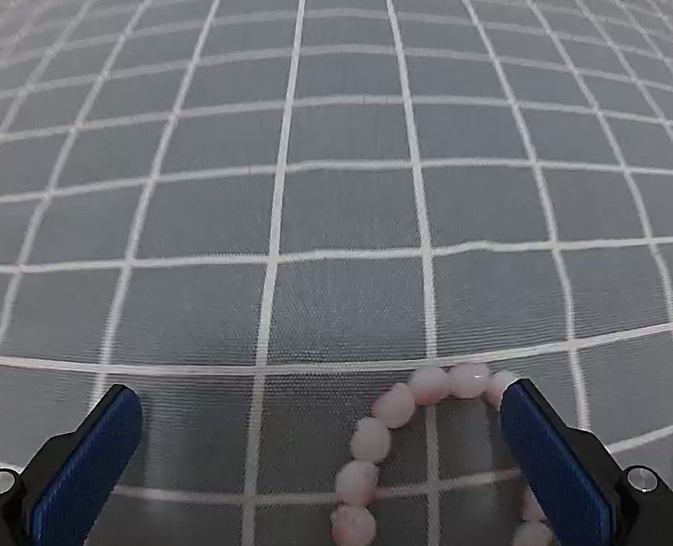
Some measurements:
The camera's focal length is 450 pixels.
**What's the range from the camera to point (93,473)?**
7.9 centimetres

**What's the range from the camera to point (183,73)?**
18.5 centimetres

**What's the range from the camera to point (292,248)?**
14.2 centimetres

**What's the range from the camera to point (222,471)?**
11.0 centimetres

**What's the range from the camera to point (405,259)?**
14.1 centimetres

